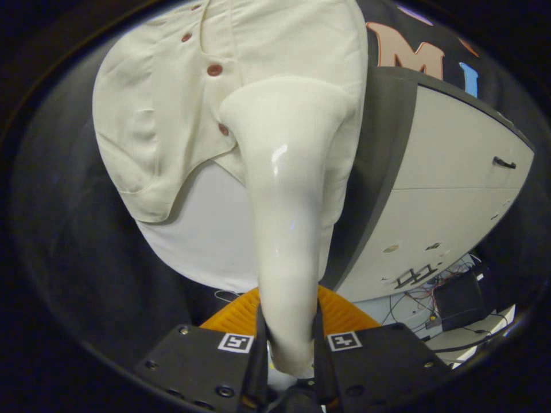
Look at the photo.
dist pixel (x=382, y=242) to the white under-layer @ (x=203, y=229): 31.1 cm.
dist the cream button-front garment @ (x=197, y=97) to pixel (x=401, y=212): 31.6 cm.
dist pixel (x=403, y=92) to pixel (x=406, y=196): 16.3 cm.
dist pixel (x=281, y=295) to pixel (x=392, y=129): 19.0 cm.
